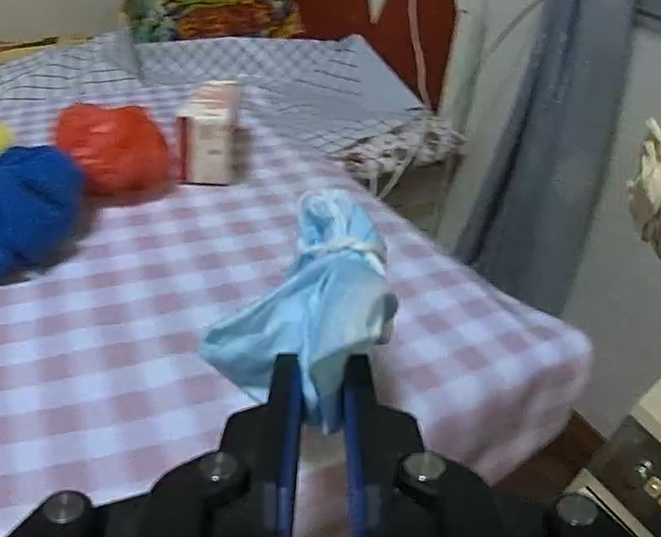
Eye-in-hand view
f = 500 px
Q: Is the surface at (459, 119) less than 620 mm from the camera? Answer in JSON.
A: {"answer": false}
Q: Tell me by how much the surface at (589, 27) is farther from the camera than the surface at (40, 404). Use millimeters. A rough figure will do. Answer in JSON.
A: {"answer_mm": 530}
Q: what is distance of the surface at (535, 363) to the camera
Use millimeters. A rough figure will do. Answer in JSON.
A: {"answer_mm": 223}
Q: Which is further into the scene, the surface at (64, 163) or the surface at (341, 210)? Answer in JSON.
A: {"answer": "surface at (64, 163)"}
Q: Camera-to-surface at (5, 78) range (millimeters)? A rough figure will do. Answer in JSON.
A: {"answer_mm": 1081}
